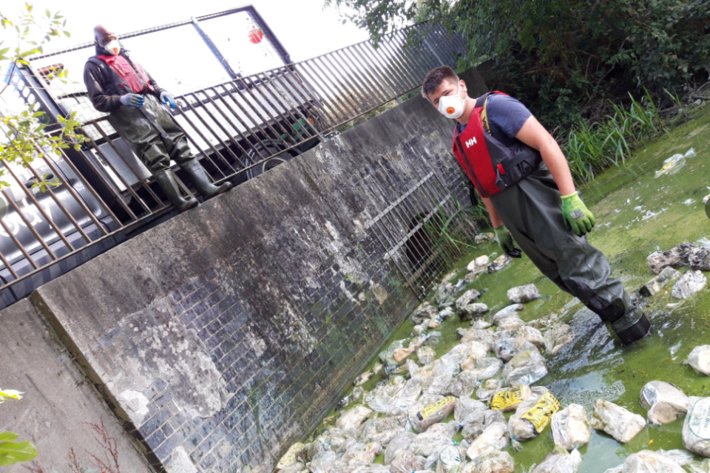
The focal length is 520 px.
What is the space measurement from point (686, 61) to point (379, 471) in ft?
23.8

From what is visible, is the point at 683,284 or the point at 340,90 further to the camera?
the point at 340,90

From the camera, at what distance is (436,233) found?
6.27 m

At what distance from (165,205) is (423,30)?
20.3 ft

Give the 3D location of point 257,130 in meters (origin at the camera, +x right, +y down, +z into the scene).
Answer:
(-1.21, -1.31, 6.40)

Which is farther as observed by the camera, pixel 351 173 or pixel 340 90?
pixel 340 90

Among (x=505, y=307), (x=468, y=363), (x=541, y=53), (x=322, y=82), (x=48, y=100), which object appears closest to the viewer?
(x=468, y=363)

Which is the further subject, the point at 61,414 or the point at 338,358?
the point at 338,358

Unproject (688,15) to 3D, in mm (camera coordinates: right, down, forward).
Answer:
(4557, -3030, 7109)

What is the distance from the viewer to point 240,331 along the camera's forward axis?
13.0 feet

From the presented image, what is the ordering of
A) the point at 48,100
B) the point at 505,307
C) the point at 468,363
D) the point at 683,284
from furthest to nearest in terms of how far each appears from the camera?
1. the point at 48,100
2. the point at 505,307
3. the point at 468,363
4. the point at 683,284

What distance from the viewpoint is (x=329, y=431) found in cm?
379

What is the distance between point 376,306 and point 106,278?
2.55 meters

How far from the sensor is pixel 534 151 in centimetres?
286

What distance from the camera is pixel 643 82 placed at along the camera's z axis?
25.3ft

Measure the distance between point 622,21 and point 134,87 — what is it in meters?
6.75

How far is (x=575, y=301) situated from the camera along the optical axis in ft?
12.2

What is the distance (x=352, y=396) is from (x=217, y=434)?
1208 millimetres

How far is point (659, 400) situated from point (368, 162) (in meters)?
4.23

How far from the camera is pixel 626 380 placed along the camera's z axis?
2.60 meters

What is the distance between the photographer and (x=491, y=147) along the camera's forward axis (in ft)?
9.48

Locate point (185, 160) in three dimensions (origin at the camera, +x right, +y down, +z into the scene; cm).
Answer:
(-144, -64, 439)

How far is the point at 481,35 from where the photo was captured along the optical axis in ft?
27.0
